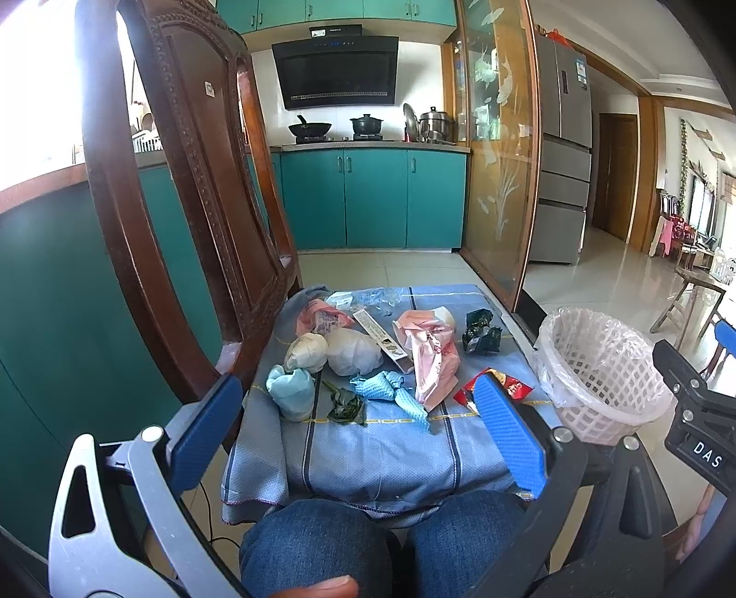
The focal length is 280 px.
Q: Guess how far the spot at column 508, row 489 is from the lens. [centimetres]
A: 25
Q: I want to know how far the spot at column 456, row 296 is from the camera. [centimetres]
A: 58
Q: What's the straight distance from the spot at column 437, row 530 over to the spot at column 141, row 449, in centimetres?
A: 24
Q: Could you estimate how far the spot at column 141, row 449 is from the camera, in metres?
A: 0.05
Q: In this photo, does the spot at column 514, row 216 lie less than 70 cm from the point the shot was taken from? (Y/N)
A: N
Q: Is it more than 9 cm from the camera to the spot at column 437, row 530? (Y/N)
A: Y
